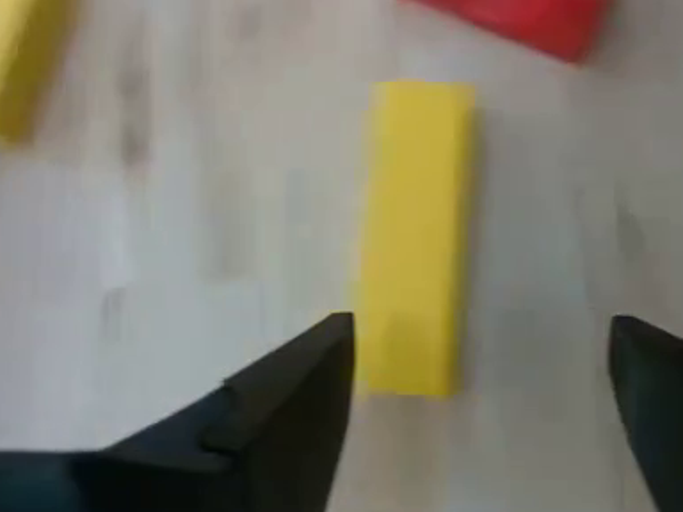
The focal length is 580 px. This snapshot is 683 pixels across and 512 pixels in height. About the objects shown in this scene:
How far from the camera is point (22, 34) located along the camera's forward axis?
0.585 ft

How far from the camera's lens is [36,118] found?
0.621ft

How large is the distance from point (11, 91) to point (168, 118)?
0.04 meters

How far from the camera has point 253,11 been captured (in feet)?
0.57

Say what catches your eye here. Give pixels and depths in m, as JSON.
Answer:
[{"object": "yellow block", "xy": [415, 232], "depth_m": 0.140}]

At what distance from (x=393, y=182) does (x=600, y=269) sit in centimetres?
5.6

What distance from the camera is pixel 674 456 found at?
0.07 meters

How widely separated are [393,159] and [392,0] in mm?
53

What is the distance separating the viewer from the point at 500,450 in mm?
137

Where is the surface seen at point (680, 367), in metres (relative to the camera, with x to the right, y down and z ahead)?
(0.047, 0.016, 0.074)

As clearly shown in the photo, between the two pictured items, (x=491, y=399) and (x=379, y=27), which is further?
(x=379, y=27)

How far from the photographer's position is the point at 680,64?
0.452ft

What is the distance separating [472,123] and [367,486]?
0.10m

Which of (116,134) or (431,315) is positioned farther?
(116,134)

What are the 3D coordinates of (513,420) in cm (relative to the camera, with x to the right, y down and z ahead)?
(4.2, 4.0, 13.7)

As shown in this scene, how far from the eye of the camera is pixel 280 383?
0.08 metres

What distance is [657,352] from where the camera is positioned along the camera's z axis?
0.262 feet
